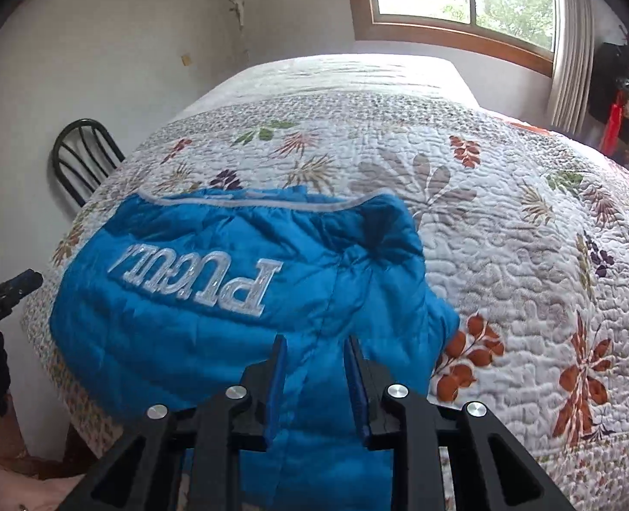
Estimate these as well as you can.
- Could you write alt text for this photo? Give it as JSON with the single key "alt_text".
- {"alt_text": "Black gripper jaws in front of a bright blue quilted garment with large pale lettering, spread on a bed with a leaf-print quilt"}
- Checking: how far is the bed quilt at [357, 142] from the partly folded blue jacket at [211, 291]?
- 13.0 inches
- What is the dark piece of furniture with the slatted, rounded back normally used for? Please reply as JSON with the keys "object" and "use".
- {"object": "chair", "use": "sitting on"}
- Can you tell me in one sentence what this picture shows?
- A black two-jawed gripper is held over a blue quilted garment lying on a bed with a leaf-patterned quilt, with a window and a dark chair in the background.
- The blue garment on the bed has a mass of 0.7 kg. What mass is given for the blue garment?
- The blue garment's mass is given as 0.7 kg.
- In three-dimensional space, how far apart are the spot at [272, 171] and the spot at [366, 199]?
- 7.9 inches
